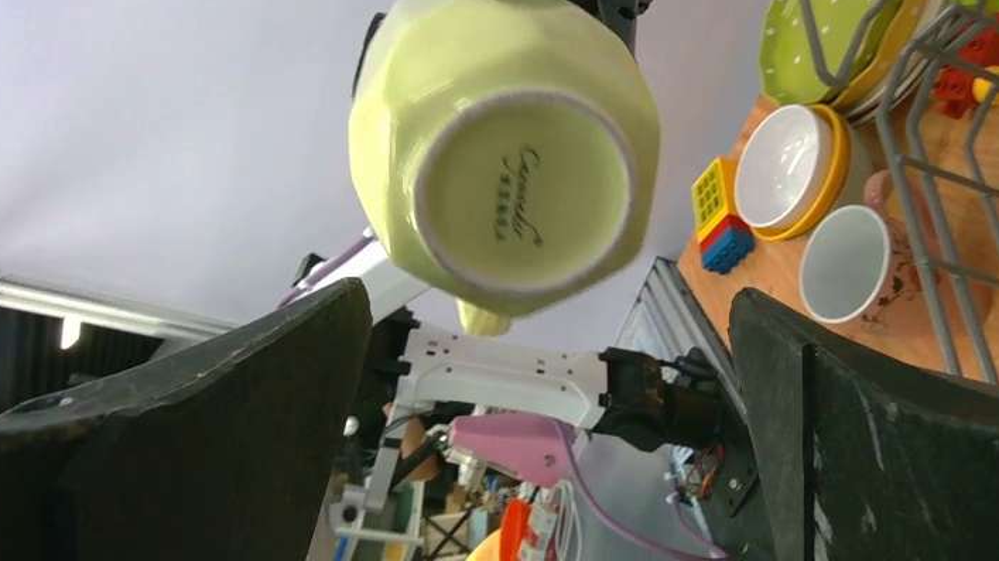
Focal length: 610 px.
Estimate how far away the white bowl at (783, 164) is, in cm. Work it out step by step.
Real size ≈ 11.0 cm
Edges: (753, 227), (811, 111)
Size in pixels = √((811 − 753)² + (227 − 111)²) = 130 px
Depth = focal length × real size / size in pixels = 610 × 11.0 / 130 = 51.6 cm
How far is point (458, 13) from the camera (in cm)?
13.4
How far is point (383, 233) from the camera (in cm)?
12.9
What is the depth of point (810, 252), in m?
0.437
